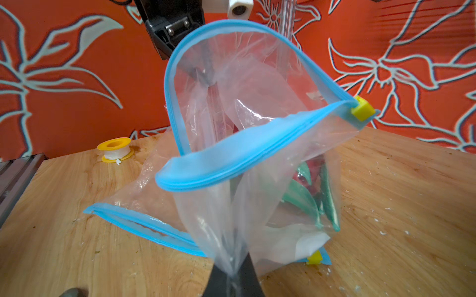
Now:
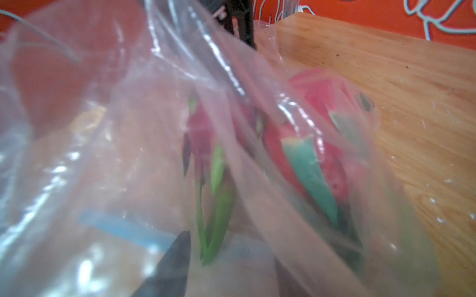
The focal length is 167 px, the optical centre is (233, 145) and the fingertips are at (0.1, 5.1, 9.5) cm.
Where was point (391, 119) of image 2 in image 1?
[346, 169]
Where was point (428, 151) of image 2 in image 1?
[373, 190]
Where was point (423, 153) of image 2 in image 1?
[369, 190]
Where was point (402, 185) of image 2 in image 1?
[353, 208]
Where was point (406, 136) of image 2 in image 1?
[357, 179]
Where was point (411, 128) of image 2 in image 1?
[360, 175]
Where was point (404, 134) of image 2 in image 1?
[355, 178]
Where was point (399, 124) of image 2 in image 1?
[352, 172]
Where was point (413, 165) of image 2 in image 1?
[362, 197]
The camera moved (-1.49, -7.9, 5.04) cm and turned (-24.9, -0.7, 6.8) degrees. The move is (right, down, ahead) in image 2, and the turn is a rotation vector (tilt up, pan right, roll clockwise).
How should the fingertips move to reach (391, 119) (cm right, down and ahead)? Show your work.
Same point in image 1: (346, 169)
Lens distortion: small, but non-square pixels can throw off triangulation
Depth by eye ≈ 22.7 cm
Right of the camera ≈ 21.6 cm
Down from the camera ≈ -3.2 cm
From the fingertips = (right, down, depth) − fingertips = (21.6, -3.2, 22.7) − (0.1, 5.1, 9.5) = (21.5, -8.3, 13.2) cm
Is that point where the fingertips would close? no
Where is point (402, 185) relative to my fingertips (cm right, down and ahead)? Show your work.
Same point in image 1: (353, 208)
Lens distortion: small
With the camera's turn undone = (353, 208) rotated by (24.9, 0.7, -6.8) degrees = (353, 119)
Disparity in y = 119 − 185 = -66 px
Pixels from centre = 119 − 145 = -26 px
Depth = (focal length × move down − pixels from centre × move ahead) ÷ disparity = (167 × (-7.9) − (-26) × 5.04) ÷ (-66) = (-1319.3 − (-131.04)) ÷ (-66) = -1188.26 ÷ (-66) = 18.0 cm
Right of the camera ≈ 18.4 cm
Down from the camera ≈ 4.1 cm
From the fingertips = (right, down, depth) − fingertips = (18.4, 4.1, 18.0) − (0.1, 5.1, 9.5) = (18.3, -1.0, 8.5) cm
Is that point where the fingertips would close? no
